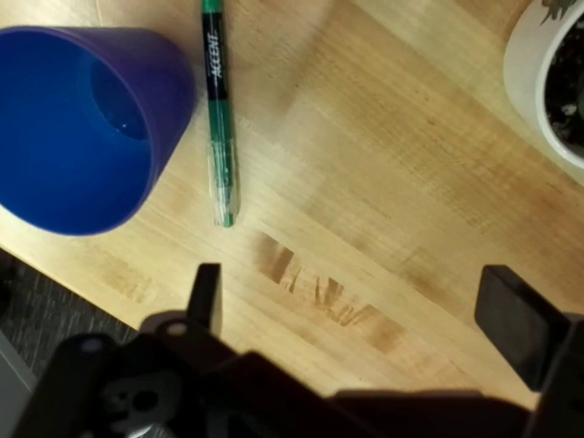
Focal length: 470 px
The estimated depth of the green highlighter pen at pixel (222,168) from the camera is 26.2 cm.
